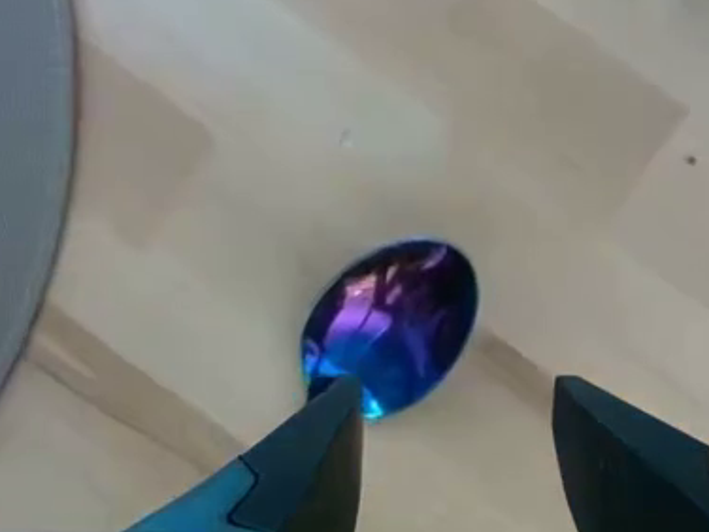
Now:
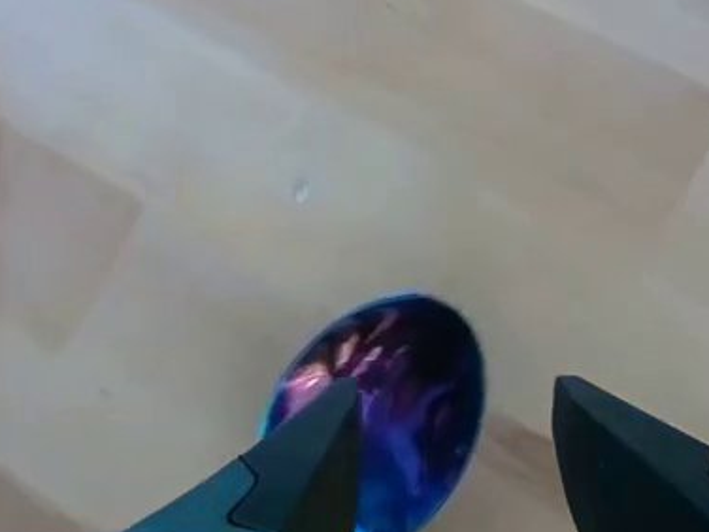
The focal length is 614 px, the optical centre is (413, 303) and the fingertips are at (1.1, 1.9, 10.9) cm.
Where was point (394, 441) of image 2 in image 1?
[410, 340]
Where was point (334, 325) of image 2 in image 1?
[368, 256]
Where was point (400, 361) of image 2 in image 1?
[418, 286]
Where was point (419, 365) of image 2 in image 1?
[433, 293]
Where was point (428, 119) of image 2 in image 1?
[451, 95]
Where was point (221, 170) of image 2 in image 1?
[282, 117]
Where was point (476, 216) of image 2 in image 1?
[481, 178]
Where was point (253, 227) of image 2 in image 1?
[305, 167]
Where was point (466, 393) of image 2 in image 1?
[465, 313]
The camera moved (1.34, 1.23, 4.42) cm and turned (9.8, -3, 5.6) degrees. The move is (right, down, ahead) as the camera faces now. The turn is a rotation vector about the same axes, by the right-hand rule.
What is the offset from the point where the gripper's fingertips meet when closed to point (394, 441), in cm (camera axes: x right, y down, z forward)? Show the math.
In image 1: (410, 340)
Lens distortion: small
Corrected for the turn = (410, 340) rotated by (-9.8, 3, -5.6) degrees = (451, 446)
Shift in x = 451 - 394 = 57 px
Pixels from centre = 451 - 413 = 38 px
Depth = (focal length × move right - pixels from centre × move ahead) / shift = (614 × 1.34 - 38 × 4.42) / 57 = (822.76 - 167.96) / 57 = 654.8 / 57 = 11.5 cm
Right of the camera = (x - centre x) × depth / focal length = (394 - 413) × 11.5 / 614 = -0.4 cm
Down from the camera = (y - centre y) × depth / focal length = (441 - 303) × 11.5 / 614 = 2.6 cm
From the fingertips = (right, down, depth) - fingertips = (-0.4, 2.6, 11.5) - (1.1, 1.9, 10.9) = (-1.5, 0.7, 0.6) cm
Between the fingers? yes
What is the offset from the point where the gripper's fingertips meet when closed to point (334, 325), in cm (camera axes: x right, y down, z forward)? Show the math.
In image 1: (368, 256)
Lens distortion: small
Corrected for the turn = (368, 256) rotated by (-9.8, 3, -5.6) degrees = (401, 364)
Shift in x = 401 - 334 = 67 px
Pixels from centre = 401 - 413 = -12 px
Depth = (focal length × move right - pixels from centre × move ahead) / shift = (614 × 1.34 - (-12) × 4.42) / 67 = (822.76 - (-53.04)) / 67 = 875.8 / 67 = 13.1 cm
Right of the camera = (x - centre x) × depth / focal length = (334 - 413) × 13.1 / 614 = -1.7 cm
Down from the camera = (y - centre y) × depth / focal length = (325 - 303) × 13.1 / 614 = 0.5 cm
From the fingertips = (right, down, depth) - fingertips = (-1.7, 0.5, 13.1) - (1.1, 1.9, 10.9) = (-2.8, -1.4, 2.2) cm
Between the fingers? no
